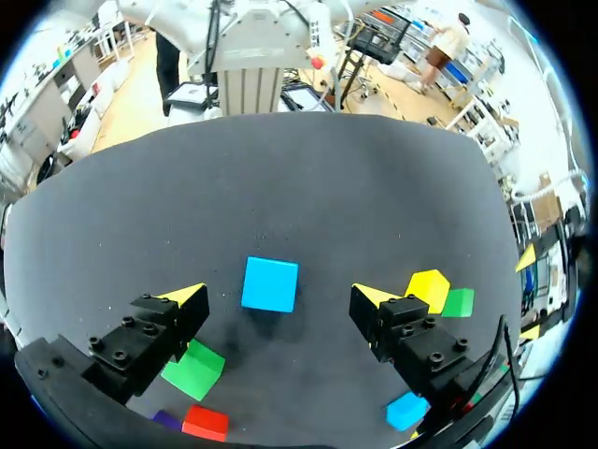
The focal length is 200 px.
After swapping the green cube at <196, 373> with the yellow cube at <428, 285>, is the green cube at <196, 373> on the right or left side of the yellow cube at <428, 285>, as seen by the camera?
right
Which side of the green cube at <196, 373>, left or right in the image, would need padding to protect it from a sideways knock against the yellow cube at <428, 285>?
right
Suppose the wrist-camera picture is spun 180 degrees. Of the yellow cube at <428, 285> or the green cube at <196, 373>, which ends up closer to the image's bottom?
the yellow cube
